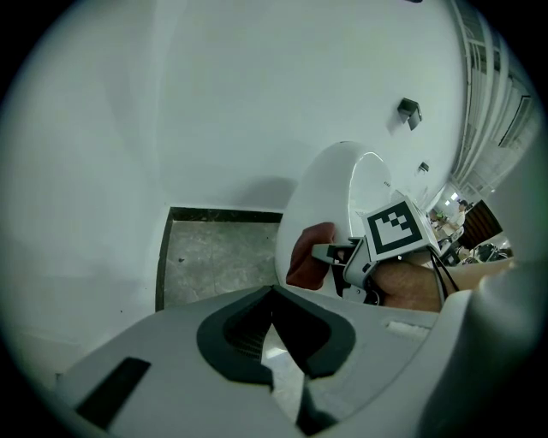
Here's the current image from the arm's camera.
farther target (the spot at pixel 300,220, the spot at pixel 261,189) ... spot at pixel 261,189
the spot at pixel 379,296 distance from the spot at pixel 325,300 (millimetres) ... 97
nearer of the spot at pixel 372,151 and the spot at pixel 325,300 ... spot at pixel 325,300
the spot at pixel 338,200-the spot at pixel 379,296 closer to camera ... spot at pixel 379,296
measured depth of the spot at pixel 181,136 (millimetres) ... 346
dist the spot at pixel 261,189 to the spot at pixel 300,220 (millimetres) ... 318
